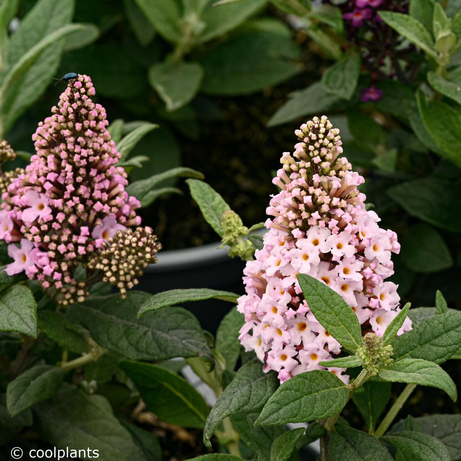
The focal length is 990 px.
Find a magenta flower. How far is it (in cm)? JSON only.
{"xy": [317, 251], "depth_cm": 41.9}
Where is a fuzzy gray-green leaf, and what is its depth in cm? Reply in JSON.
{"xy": [305, 399], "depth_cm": 40.9}
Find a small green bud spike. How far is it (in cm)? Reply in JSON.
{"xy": [235, 236], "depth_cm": 47.5}
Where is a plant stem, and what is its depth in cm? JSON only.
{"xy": [394, 410], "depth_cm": 48.5}
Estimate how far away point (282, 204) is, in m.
0.427
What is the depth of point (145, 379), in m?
0.537
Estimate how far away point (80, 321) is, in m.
0.499
